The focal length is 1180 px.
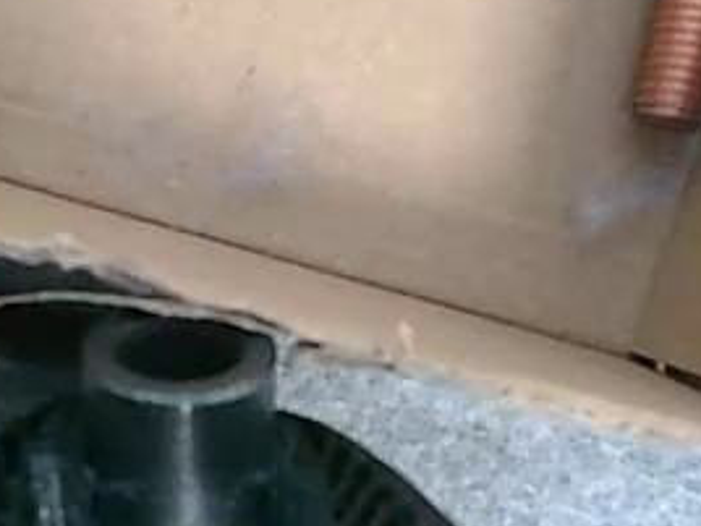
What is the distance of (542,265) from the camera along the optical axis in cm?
16.4

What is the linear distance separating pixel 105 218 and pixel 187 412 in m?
0.05

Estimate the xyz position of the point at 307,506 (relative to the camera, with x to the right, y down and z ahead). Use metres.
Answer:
(-0.004, 0.023, 0.113)

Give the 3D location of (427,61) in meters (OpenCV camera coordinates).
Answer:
(0.010, -0.028, 0.161)

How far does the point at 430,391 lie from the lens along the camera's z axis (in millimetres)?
165

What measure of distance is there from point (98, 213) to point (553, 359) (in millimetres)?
59

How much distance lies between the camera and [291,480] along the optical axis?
0.12 meters

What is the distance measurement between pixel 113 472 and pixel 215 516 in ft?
0.04

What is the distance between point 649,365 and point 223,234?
59 millimetres

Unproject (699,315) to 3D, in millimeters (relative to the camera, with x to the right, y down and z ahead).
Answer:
(42, 6, 147)

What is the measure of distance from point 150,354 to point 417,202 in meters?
0.06

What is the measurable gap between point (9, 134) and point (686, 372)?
0.305 ft

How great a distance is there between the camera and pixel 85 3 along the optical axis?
15.7 centimetres

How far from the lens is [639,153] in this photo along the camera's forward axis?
164mm

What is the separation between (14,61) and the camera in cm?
15.7

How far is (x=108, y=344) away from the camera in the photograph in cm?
11.6

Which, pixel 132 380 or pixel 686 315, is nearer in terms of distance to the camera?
pixel 132 380

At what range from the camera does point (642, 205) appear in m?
0.16

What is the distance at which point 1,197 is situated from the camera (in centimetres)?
13.6

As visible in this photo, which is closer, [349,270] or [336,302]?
[336,302]

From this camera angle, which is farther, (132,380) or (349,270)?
(349,270)
